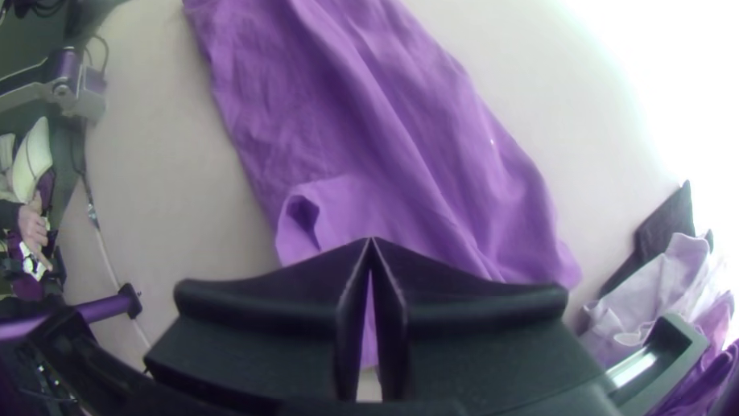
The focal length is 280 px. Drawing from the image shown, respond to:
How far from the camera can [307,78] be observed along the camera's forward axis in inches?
8.83

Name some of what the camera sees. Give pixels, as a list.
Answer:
- cloth [347,132]

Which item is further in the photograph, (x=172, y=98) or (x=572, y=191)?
(x=172, y=98)

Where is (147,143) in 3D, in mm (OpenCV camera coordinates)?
(-285, -71, 263)

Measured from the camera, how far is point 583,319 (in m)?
0.220

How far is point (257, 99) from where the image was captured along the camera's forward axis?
23.6cm

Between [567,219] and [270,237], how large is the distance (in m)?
0.286

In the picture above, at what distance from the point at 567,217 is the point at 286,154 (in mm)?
272

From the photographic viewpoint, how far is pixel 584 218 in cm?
21.8

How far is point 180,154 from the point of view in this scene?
25.7 cm

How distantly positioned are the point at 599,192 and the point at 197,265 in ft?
1.429

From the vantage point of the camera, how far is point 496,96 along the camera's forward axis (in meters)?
0.224

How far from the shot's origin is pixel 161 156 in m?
0.260

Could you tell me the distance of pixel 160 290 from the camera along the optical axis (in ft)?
0.875

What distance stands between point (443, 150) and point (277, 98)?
15.6 centimetres

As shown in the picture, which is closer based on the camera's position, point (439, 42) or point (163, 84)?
point (439, 42)

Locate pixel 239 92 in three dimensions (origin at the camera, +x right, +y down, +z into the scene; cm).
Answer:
(-13.3, -11.3, 23.9)

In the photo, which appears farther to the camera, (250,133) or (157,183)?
(157,183)
